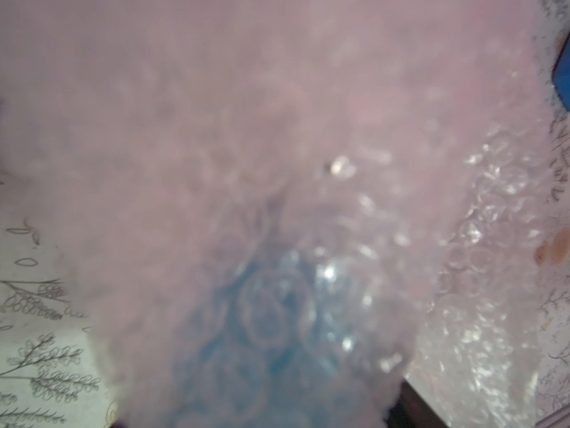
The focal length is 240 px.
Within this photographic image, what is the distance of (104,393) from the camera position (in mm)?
112

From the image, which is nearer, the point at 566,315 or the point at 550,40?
the point at 550,40

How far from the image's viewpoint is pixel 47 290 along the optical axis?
98 mm

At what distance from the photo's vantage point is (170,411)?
71 mm

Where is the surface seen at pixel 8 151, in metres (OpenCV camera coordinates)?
(-0.100, -0.021, 0.086)

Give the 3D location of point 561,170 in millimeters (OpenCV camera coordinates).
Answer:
(238, -35, 209)

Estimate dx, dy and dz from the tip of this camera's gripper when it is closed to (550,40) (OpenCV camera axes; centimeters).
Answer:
(18.7, -16.7, 7.8)

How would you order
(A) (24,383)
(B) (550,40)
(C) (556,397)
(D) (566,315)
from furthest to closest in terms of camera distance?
1. (C) (556,397)
2. (D) (566,315)
3. (B) (550,40)
4. (A) (24,383)

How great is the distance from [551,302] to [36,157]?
17.05 inches

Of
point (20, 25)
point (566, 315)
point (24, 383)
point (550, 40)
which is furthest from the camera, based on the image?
point (566, 315)

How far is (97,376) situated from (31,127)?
104 mm

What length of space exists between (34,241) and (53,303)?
0.03m

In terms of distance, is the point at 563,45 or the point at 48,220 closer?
the point at 48,220

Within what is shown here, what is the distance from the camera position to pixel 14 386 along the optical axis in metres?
0.10

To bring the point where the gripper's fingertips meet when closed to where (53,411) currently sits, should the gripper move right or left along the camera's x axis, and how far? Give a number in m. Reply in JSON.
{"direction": "left", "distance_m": 0.105}

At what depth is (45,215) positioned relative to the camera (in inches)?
3.65

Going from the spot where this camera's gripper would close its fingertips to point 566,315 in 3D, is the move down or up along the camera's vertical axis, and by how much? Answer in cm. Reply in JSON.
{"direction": "down", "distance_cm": 6.0}

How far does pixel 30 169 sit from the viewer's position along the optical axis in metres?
0.09

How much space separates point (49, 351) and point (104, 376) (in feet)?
0.08

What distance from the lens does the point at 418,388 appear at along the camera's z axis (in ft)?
0.60

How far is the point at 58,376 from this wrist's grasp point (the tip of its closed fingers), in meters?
0.10

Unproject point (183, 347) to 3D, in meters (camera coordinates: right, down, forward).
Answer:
(-0.045, 0.056, 0.104)

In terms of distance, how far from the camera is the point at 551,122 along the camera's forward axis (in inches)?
7.47

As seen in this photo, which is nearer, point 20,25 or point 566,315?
point 20,25

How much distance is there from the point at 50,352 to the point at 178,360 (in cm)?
5.4

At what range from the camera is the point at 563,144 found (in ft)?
0.67
